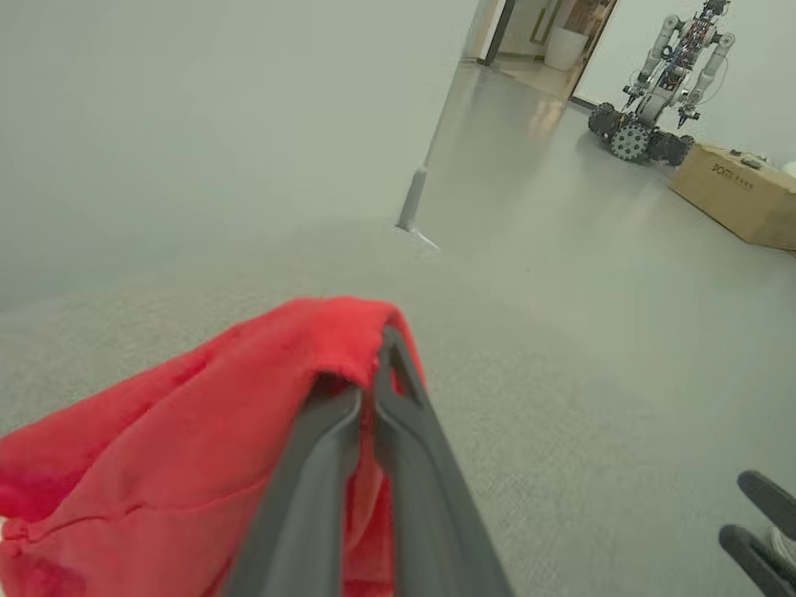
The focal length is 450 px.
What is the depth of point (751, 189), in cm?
187.7
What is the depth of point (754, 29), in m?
2.20
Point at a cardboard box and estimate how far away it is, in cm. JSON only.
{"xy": [776, 212], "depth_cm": 179.9}
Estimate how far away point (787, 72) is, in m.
2.18
